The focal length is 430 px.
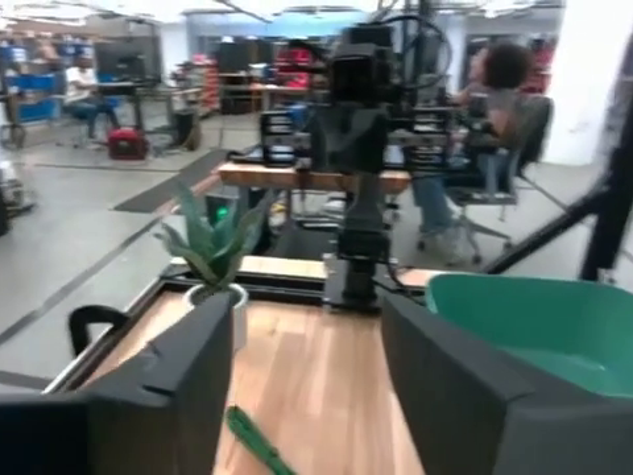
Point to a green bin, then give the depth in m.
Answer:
(553, 323), 0.637 m

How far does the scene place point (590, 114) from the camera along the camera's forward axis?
14.807 feet

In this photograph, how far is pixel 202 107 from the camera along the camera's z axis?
17.536 ft

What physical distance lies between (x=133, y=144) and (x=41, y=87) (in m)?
1.323

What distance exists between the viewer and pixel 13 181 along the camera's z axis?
3612 millimetres

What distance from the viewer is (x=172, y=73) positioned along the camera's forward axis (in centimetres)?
522.0

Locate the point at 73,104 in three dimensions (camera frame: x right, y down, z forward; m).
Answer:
(-3.184, -1.736, 5.307)

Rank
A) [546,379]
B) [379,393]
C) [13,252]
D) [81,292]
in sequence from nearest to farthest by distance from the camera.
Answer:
[546,379] → [379,393] → [81,292] → [13,252]

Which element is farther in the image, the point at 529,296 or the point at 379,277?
the point at 379,277

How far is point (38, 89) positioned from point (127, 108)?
1050mm

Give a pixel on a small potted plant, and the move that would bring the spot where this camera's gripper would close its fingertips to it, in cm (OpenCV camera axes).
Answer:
(207, 244), offset (-15.3, -1.0, 47.5)

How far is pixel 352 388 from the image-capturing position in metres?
0.578

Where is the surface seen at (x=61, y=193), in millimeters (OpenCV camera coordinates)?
(-2591, -449, 4105)

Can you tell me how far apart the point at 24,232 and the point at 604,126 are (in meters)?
5.487

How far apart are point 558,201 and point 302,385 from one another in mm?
3865

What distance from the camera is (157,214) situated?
3.602 metres

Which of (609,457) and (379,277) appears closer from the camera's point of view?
(609,457)

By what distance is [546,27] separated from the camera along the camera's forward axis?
446.7cm

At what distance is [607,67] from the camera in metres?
4.322

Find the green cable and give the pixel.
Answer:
(256, 447)
